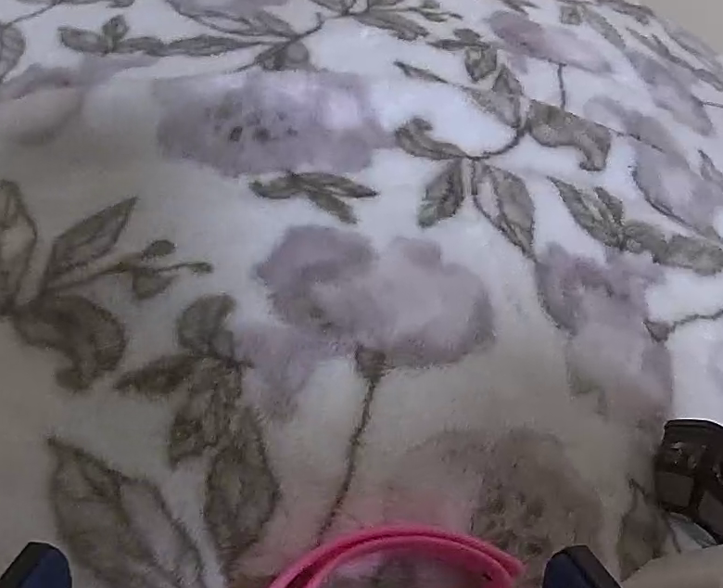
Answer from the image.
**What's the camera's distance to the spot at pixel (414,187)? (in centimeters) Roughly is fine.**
18

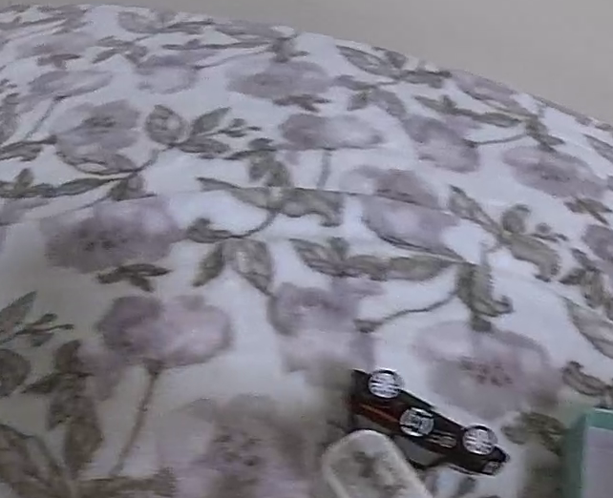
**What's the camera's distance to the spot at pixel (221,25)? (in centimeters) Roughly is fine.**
50

